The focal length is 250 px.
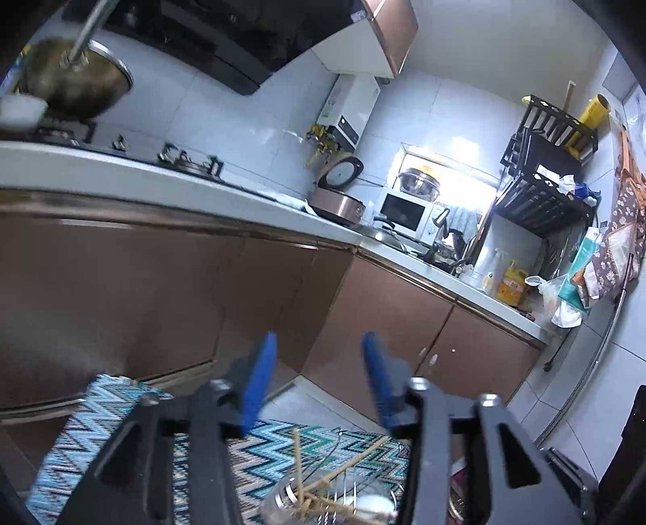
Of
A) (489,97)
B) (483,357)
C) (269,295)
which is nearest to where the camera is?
(269,295)

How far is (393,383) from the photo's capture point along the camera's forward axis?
0.088m

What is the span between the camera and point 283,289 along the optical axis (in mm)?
664

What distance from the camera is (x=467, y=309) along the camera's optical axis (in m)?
0.785

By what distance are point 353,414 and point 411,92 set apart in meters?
2.025

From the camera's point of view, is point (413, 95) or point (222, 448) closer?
point (222, 448)

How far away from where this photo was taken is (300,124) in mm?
1147

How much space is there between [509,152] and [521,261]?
0.625 metres

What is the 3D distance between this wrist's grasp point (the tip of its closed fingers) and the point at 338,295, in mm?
900

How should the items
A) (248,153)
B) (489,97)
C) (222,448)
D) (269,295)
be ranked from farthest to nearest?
(489,97) → (248,153) → (269,295) → (222,448)

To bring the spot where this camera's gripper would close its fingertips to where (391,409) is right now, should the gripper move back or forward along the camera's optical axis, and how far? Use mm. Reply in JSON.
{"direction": "back", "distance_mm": 52}

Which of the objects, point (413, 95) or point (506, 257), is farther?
point (413, 95)

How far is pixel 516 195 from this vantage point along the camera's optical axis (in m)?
0.807

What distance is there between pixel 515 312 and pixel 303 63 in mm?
1469

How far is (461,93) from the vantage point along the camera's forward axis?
1.179 m

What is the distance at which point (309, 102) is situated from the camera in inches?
43.69

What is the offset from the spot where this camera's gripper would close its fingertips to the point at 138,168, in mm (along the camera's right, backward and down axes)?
(-220, -92, -160)

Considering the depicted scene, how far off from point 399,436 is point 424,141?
1697 millimetres

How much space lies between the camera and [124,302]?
28.2 centimetres

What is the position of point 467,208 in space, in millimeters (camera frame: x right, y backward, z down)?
(751, -1068, -323)

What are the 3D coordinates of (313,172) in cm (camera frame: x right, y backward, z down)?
(-4.0, -142.6, -60.6)

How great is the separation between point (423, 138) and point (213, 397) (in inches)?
68.05

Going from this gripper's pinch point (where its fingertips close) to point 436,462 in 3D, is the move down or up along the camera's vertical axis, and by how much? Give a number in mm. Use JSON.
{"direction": "down", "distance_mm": 21}

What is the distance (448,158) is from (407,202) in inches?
16.73

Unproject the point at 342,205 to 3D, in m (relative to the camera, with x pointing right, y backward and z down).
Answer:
(0.126, -1.312, -0.359)

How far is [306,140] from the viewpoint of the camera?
1.245 m

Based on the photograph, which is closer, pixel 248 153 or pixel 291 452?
pixel 291 452
